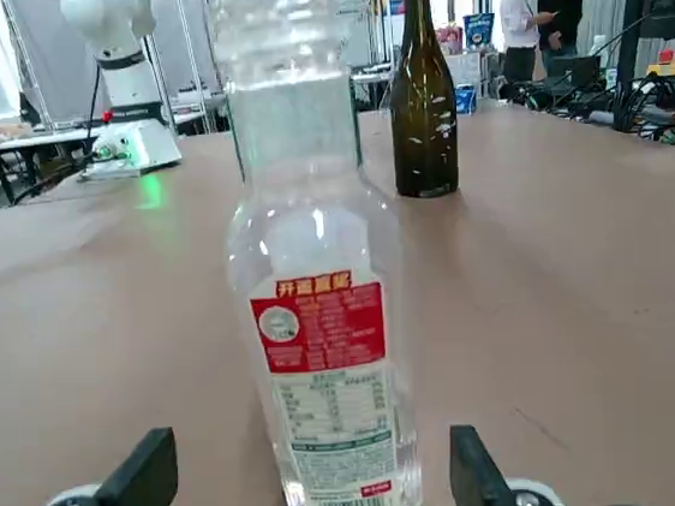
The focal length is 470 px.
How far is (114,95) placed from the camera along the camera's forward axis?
104.8 centimetres

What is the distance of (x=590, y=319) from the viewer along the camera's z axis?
1.027 ft

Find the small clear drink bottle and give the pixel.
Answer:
(317, 323)

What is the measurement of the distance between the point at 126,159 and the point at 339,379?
105.2cm

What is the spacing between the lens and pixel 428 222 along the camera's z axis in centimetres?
53.1

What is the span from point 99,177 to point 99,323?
2.616 feet

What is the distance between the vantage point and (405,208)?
588 mm

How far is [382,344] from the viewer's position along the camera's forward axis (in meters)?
0.153

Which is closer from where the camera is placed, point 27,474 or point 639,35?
point 27,474

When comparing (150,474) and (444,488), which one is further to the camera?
(444,488)

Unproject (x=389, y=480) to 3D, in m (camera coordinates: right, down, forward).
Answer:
(0.020, 0.089, 0.179)

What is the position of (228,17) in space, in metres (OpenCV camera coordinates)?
(-0.030, -0.065, 0.130)

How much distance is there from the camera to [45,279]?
0.517m

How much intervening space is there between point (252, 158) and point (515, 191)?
0.533 metres

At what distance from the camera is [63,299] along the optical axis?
45.6cm

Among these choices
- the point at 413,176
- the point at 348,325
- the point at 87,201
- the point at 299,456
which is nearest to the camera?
the point at 348,325

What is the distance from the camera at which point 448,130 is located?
0.593m

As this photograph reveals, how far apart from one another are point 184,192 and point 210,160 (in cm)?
31.8
